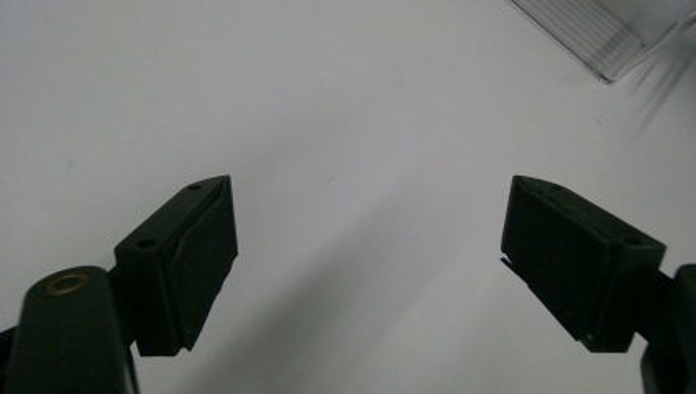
lens-to-point at (141, 273) distance: 7 centimeters
depth of the point at (109, 140): 16 centimeters
the point at (675, 229) rearward offset from the point at (384, 187): 4 centimeters
the point at (112, 215) range from camera: 14 centimeters
the point at (624, 43) distance to camera: 30 centimeters
the point at (41, 50) depth from viewpoint: 17 centimeters
